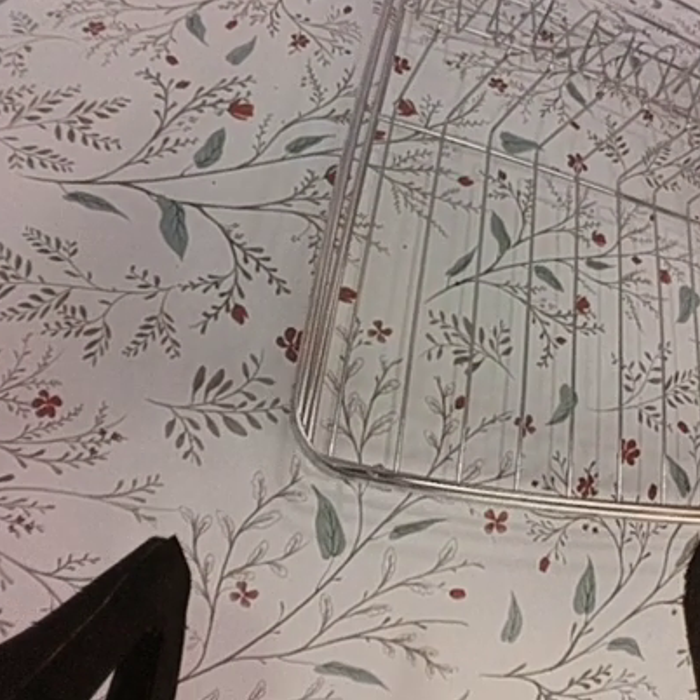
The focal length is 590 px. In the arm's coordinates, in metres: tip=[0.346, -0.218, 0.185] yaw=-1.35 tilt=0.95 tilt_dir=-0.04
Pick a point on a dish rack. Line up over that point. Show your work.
Dish rack: pixel (582, 310)
Where the gripper would land: (306, 558)
Error right in the image: about 0.156 m
Error up in the image: about 0.143 m
Image right, in the arm's axes = (cos(yaw), sin(yaw)) = (cos(-1.35), sin(-1.35)) = (0.219, -0.976)
Image up, in the arm's axes = (-sin(yaw), cos(yaw)) = (0.976, 0.219)
Move = error right * image right + error up * image up = 0.156 * (0.219, -0.976) + 0.143 * (0.976, 0.219) = (0.174, -0.121) m
New position = tip + move = (0.346, -0.218) + (0.174, -0.121) = (0.520, -0.339) m
Distance to move = sqrt(0.174^2 + (-0.121)^2) = 0.212 m
Lined up before the move (within 0.02 m)? 0.212 >= 0.02, so no
